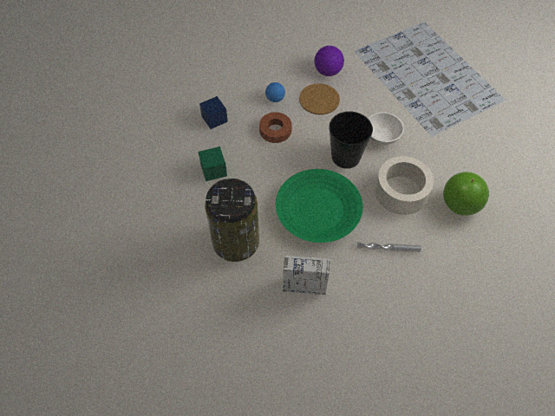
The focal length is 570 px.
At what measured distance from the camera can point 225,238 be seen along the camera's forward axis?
3.151 ft

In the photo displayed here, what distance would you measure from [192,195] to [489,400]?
0.643 metres

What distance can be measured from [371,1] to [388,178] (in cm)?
54.9

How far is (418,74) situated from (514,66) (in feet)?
0.757

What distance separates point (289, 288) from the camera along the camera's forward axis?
990 millimetres

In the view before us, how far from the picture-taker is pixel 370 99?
124.9 centimetres

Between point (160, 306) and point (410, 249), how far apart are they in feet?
1.508

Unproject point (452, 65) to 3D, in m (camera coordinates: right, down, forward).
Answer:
(0.405, -0.331, 1.305)

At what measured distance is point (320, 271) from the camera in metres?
0.928

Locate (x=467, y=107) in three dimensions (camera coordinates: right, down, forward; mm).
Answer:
(418, -222, 1237)

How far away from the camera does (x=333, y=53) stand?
4.043 feet

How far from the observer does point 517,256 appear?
1.042 metres

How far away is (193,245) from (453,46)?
0.786m

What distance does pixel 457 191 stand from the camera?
103.9 cm

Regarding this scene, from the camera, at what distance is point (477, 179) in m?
1.042

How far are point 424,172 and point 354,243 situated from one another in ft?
0.647

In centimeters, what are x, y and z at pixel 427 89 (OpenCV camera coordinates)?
(33.5, -26.5, 126.4)

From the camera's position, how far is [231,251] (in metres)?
0.998
